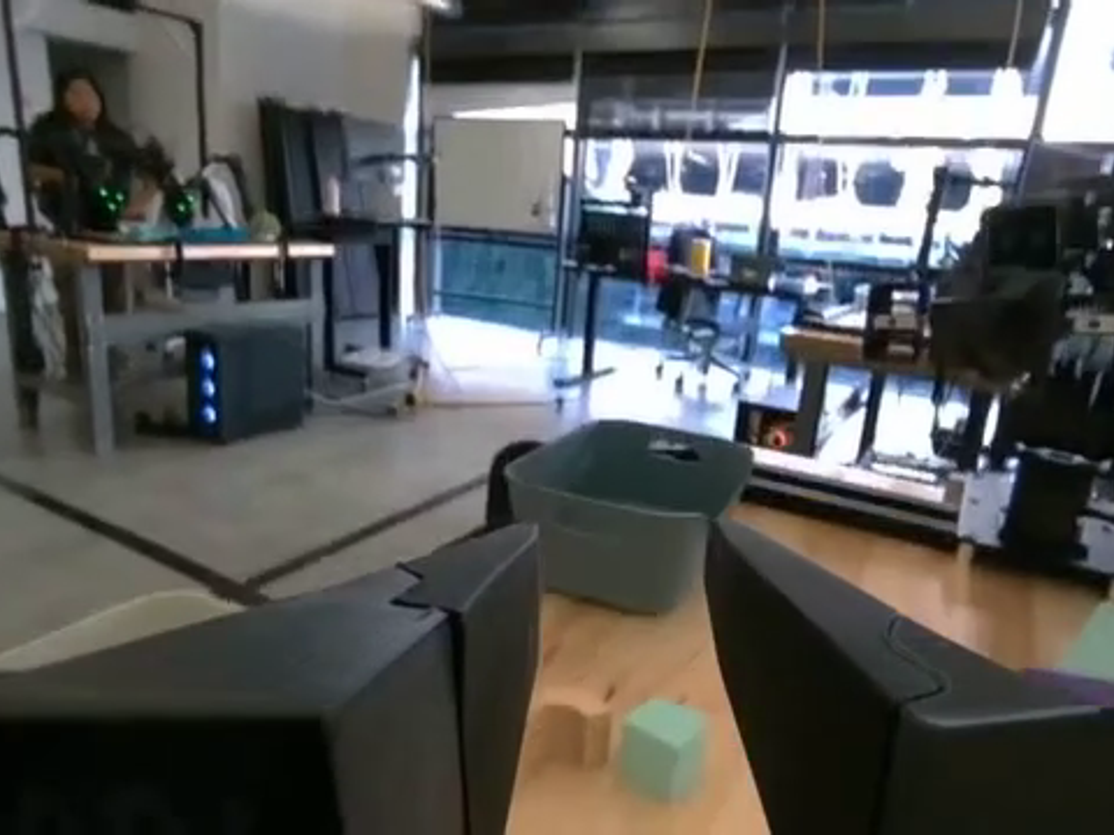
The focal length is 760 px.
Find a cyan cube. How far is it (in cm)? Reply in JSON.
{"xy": [664, 738], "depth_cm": 33.7}
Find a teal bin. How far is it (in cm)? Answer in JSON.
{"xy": [613, 532], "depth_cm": 47.7}
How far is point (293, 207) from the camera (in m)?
3.93
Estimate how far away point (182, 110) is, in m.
3.74
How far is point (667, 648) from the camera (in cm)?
46.5
